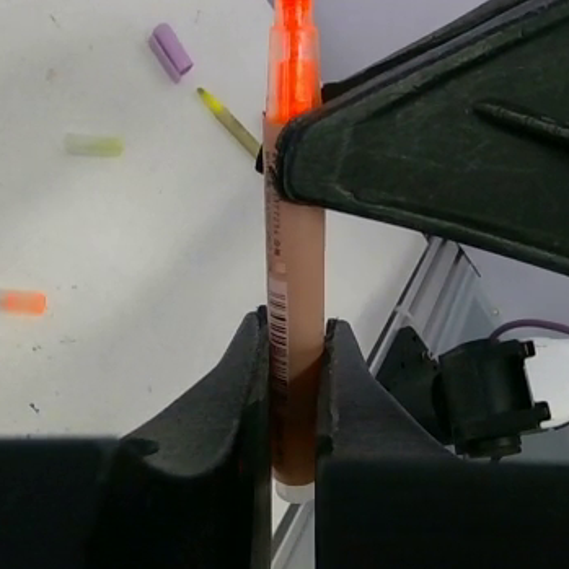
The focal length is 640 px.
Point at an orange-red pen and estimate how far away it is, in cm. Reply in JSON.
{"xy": [297, 243], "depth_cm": 11.3}
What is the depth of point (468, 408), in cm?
47.9
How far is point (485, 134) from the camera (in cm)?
11.2
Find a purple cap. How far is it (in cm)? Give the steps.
Pixel: (170, 51)
Opposite edges: (155, 28), (184, 73)
Span in pixels = √((184 − 155)² + (73 − 28)²) = 54 px
Real span ≈ 4.2 cm
Distance = focal length × real span ÷ span in pixels = 640 × 4.2 ÷ 54 = 49.8 cm
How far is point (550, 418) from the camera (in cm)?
45.6
